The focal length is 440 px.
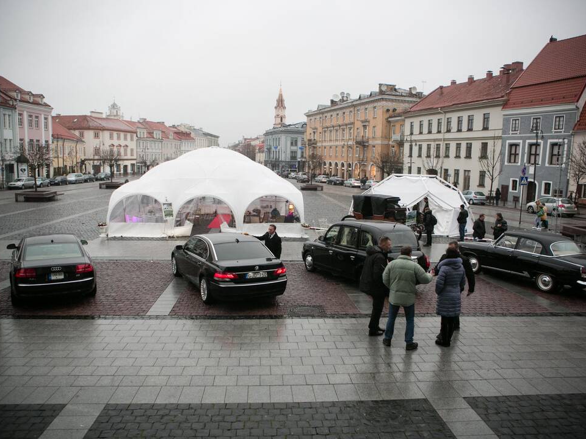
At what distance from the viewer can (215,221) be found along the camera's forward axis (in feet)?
69.6

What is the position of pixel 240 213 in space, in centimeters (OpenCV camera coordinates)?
(-242, -29, 2034)

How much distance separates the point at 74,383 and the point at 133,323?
99.5 inches

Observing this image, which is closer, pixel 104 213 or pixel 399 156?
pixel 104 213

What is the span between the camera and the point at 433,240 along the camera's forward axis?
819 inches

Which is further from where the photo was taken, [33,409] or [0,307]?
[0,307]

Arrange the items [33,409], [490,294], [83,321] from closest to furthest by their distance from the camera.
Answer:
[33,409] < [83,321] < [490,294]

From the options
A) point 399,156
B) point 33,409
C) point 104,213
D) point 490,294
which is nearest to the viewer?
point 33,409

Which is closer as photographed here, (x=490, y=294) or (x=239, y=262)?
(x=239, y=262)

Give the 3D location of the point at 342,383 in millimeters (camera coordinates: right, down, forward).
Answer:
(731, 2408, 6510)

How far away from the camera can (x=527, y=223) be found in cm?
2755

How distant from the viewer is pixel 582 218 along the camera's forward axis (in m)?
31.0

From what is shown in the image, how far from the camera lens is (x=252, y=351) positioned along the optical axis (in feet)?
24.9

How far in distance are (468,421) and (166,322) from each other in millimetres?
5870

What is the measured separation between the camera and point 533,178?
4084 centimetres

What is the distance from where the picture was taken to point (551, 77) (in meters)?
40.8

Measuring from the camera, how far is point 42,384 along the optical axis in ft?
20.7

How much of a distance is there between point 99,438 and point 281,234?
1564cm

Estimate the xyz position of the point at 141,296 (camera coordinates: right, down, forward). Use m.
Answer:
(-3.66, 1.87, 10.71)

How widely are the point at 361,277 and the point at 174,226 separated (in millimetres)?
13749

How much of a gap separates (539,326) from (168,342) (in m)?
7.43

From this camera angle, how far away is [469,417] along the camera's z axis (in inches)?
224

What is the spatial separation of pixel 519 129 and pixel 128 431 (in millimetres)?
45957
